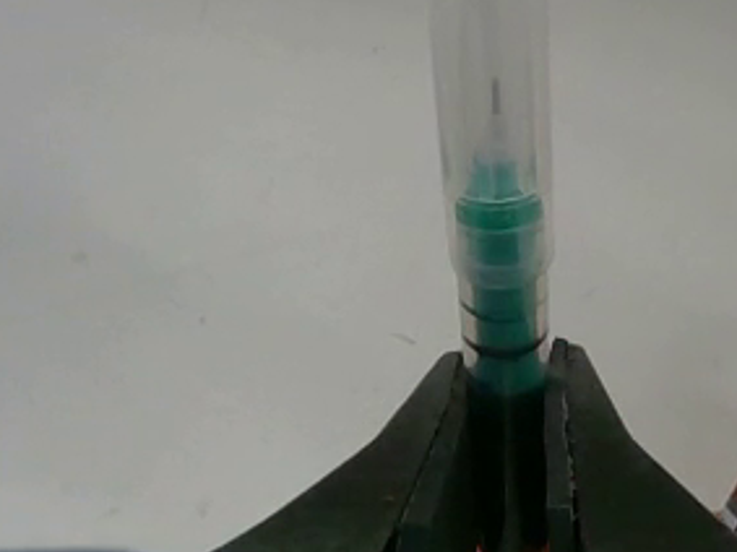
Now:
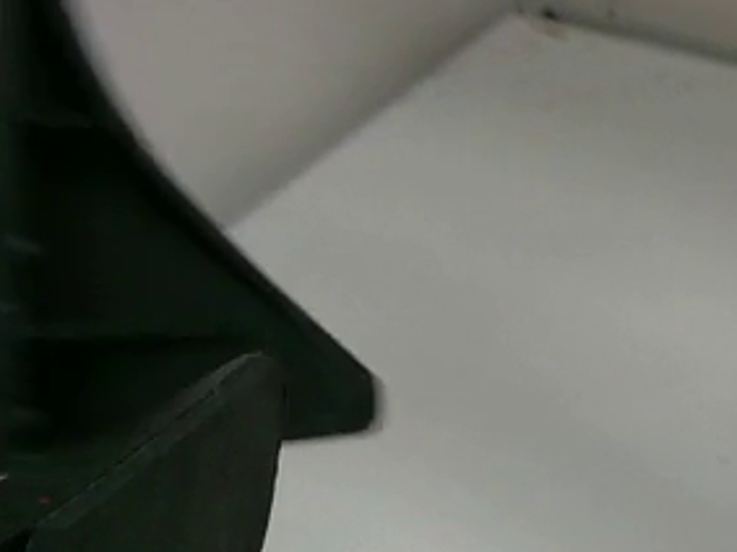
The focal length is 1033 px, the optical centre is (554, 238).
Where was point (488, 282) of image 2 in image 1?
[106, 130]
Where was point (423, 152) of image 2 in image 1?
out of view
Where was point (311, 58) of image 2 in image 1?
out of view
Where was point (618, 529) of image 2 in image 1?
[275, 453]
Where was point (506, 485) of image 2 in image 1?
[132, 410]
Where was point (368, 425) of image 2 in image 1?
moved
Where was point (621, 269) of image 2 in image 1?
[275, 93]
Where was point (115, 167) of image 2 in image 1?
moved
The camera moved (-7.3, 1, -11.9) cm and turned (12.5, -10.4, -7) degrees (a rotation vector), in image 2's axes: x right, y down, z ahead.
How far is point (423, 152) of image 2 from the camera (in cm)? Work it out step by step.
Same point in image 1: out of view, so can't triangulate
Depth by eye ≈ 71.8 cm
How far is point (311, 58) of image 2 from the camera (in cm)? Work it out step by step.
Same point in image 1: out of view, so can't triangulate
Depth by eye ≈ 76.0 cm
